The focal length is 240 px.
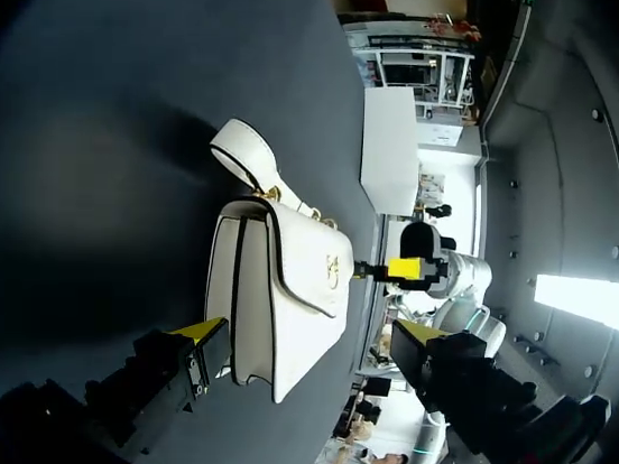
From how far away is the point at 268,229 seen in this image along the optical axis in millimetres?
143

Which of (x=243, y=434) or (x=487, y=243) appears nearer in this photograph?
(x=243, y=434)

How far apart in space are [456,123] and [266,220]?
17.079ft

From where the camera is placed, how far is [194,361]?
71 mm

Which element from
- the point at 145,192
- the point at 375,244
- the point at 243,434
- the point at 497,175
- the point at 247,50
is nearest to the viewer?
the point at 145,192

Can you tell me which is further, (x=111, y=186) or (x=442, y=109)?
(x=442, y=109)

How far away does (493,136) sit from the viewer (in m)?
3.605

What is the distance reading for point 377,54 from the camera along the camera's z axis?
2.470m

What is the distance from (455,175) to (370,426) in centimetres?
573.9

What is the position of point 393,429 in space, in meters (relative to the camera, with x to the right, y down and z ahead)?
(1.901, 4.434, 3.706)

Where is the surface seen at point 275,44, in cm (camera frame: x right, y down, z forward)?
(-3.6, -20.1, 19.3)

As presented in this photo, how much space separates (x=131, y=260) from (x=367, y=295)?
92.8cm

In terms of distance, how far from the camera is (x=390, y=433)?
12.137 ft

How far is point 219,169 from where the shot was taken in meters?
0.160

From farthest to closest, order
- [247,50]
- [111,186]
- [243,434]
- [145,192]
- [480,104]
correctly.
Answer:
[480,104]
[243,434]
[247,50]
[145,192]
[111,186]

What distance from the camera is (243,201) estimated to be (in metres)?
0.146

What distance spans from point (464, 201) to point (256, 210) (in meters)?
6.007

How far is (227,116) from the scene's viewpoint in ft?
0.517

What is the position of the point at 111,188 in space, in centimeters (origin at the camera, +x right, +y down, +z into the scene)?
(-9.9, -2.3, 8.7)

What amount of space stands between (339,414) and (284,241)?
1022 millimetres

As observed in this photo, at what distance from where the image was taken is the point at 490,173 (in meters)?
3.984

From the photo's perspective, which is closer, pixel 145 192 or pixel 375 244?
pixel 145 192

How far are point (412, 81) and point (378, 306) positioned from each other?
138.20 inches
